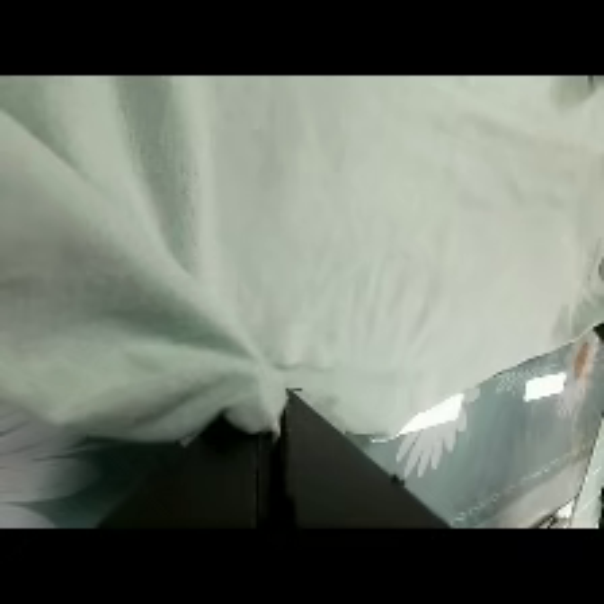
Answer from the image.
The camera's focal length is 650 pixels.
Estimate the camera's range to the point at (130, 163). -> About 0.188 m.
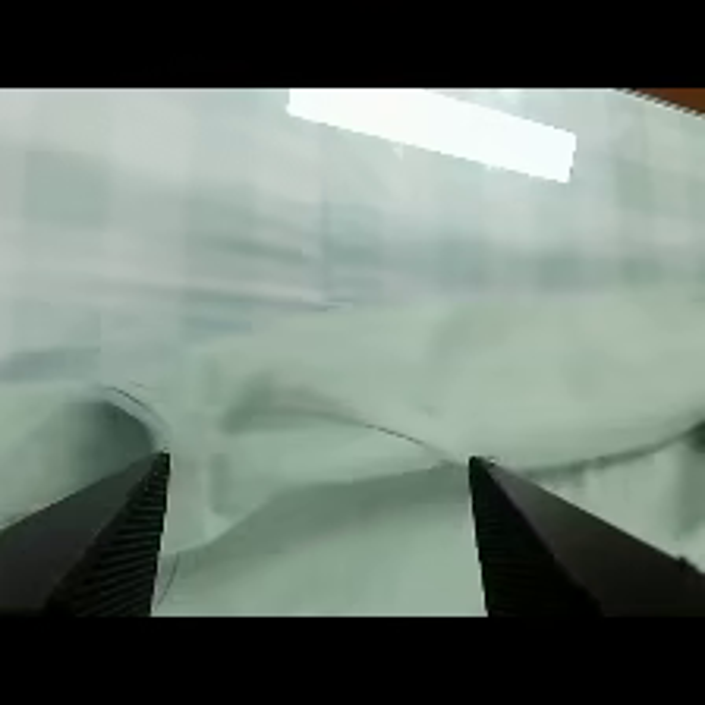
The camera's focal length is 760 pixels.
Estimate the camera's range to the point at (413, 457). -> About 0.419 m.
